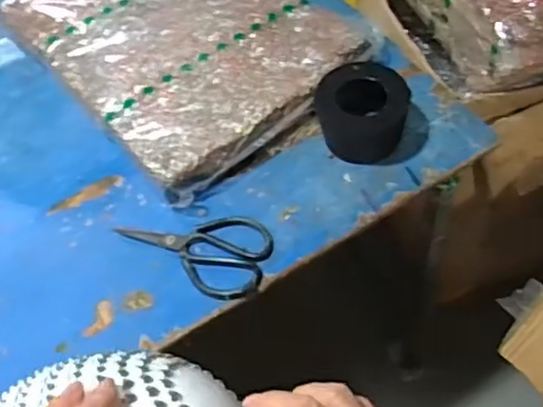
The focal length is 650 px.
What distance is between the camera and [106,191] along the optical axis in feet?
2.821

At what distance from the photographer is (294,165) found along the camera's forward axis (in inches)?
32.84

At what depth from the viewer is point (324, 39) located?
88.2 centimetres

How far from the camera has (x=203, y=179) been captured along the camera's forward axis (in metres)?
0.807

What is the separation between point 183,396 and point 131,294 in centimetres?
40.7

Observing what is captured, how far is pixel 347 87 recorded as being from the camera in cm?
80.2

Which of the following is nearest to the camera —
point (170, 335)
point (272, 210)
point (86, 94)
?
point (170, 335)

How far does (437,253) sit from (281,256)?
16.36 inches

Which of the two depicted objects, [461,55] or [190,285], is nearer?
[190,285]

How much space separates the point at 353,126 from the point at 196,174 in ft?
0.666

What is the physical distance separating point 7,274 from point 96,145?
0.655 feet

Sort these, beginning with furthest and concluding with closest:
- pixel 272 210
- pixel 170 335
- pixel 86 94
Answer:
pixel 86 94
pixel 272 210
pixel 170 335

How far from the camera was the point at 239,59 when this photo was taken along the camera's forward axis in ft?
2.899

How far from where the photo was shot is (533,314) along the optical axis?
790 millimetres

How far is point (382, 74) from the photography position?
0.793 m

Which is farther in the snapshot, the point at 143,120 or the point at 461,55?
the point at 461,55

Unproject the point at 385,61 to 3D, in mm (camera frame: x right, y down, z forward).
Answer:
(168, -209, 925)

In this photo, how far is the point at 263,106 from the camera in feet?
2.707

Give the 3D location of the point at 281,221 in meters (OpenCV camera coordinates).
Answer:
(0.014, 0.020, 0.783)

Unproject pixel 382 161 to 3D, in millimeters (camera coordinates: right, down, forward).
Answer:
(143, -55, 822)

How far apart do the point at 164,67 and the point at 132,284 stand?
1.004 feet

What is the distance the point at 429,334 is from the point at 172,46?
927mm

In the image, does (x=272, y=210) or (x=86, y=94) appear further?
(x=86, y=94)
